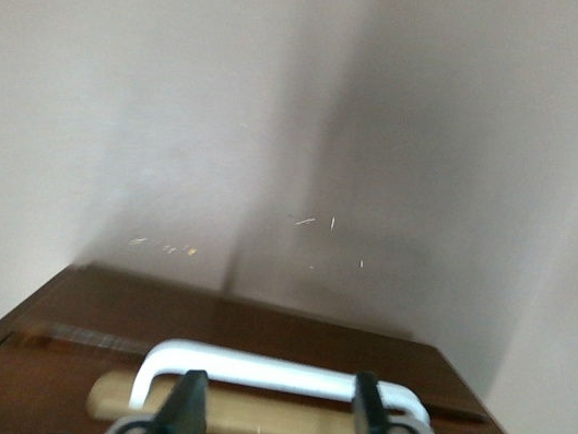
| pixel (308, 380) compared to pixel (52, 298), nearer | pixel (308, 380) |
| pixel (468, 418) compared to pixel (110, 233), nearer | pixel (468, 418) |
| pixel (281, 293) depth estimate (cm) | 38.8 |
